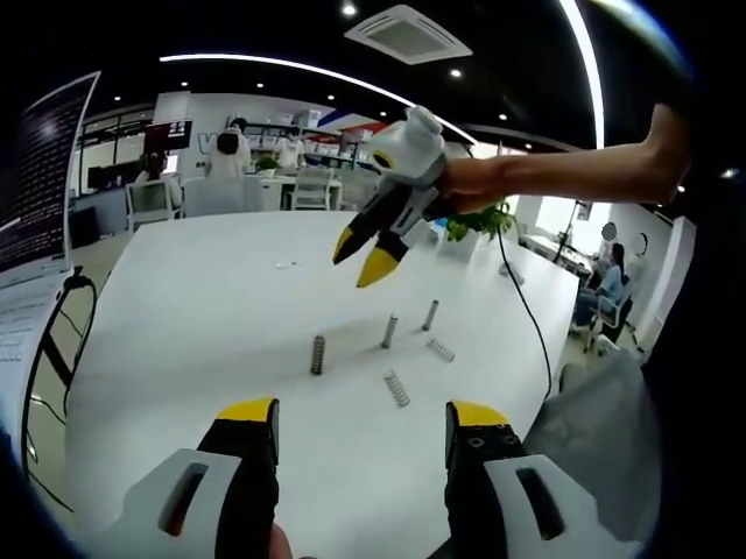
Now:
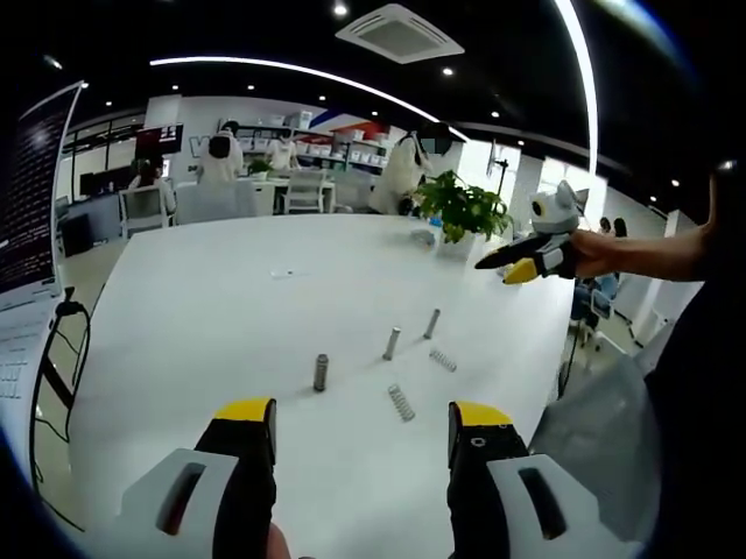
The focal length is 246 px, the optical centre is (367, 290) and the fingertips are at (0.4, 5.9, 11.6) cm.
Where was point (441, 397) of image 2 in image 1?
[437, 388]
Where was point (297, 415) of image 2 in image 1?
[295, 398]
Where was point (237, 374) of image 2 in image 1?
[237, 357]
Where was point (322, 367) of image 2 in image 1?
[319, 349]
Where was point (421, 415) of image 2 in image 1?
[417, 400]
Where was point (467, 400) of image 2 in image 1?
[464, 398]
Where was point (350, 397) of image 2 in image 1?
[347, 383]
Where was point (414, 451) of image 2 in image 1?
[410, 440]
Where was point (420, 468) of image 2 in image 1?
[414, 455]
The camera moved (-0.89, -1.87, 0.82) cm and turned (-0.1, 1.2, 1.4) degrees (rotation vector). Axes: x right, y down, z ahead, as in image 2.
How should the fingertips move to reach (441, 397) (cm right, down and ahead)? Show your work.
Same point in image 1: (437, 388)
Lens distortion: too large to triangulate
Estimated depth ≈ 31.4 cm
Right of the camera ≈ 10.5 cm
Down from the camera ≈ 15.2 cm
From the fingertips = (right, down, depth) - fingertips = (10.5, 15.2, 31.4) - (0.4, 5.9, 11.6) = (10.1, 9.3, 19.8) cm
Would closing now pinch that exact spot? no
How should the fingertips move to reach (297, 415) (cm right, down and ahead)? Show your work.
Same point in image 1: (295, 398)
Lens distortion: too large to triangulate
Estimated depth ≈ 25.4 cm
Right of the camera ≈ -8.1 cm
Down from the camera ≈ 14.6 cm
From the fingertips = (right, down, depth) - fingertips = (-8.1, 14.6, 25.4) - (0.4, 5.9, 11.6) = (-8.5, 8.7, 13.8) cm
Would closing now pinch that exact spot? no
